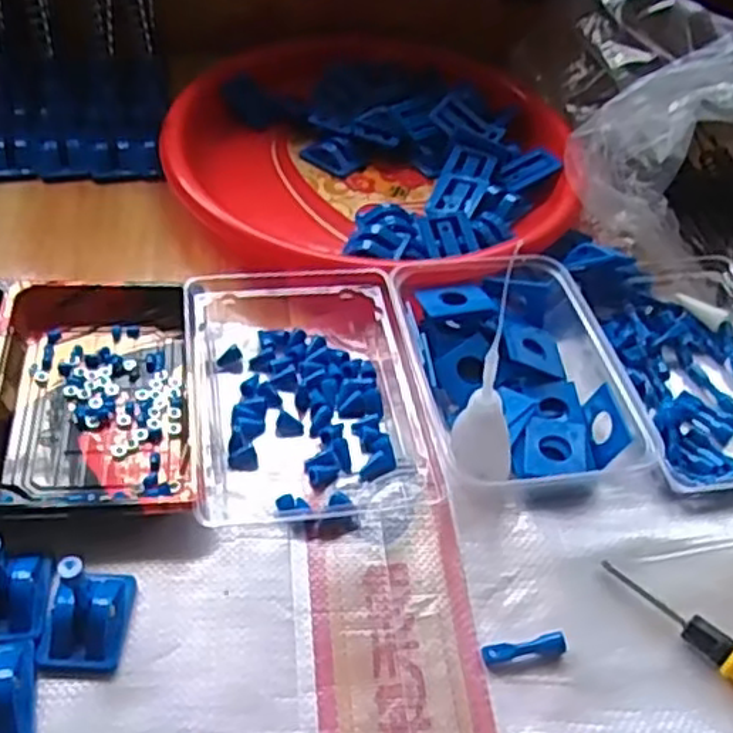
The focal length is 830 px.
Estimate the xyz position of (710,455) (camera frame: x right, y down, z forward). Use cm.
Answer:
(19.1, 4.9, 46.5)

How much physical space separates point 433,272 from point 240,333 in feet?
0.406

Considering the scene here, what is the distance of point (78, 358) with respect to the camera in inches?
18.65

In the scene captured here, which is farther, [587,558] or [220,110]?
[220,110]

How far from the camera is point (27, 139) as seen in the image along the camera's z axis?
61.0 cm

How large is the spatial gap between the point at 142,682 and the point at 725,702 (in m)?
0.254

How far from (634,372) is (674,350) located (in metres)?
0.053

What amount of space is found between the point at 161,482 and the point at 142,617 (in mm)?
72

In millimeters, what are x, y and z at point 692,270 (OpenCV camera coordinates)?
(218, -64, 558)

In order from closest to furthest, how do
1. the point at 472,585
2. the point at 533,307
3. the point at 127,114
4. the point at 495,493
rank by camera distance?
the point at 472,585 < the point at 495,493 < the point at 533,307 < the point at 127,114

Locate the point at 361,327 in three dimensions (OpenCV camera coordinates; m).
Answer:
(-0.003, -0.024, 0.518)

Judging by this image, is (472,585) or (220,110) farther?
(220,110)

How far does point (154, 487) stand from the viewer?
16.54 inches

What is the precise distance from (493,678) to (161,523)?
0.561ft

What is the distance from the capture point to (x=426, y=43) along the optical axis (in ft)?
2.423

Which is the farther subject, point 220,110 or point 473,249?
point 220,110

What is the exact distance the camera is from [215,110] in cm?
65.2

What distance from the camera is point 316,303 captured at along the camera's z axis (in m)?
0.531

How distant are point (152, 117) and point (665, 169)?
0.378 m

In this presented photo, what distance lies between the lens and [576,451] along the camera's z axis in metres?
0.449

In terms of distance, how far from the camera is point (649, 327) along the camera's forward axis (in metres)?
0.532

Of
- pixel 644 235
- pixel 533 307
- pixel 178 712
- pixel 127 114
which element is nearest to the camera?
pixel 178 712

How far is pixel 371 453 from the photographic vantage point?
449 millimetres
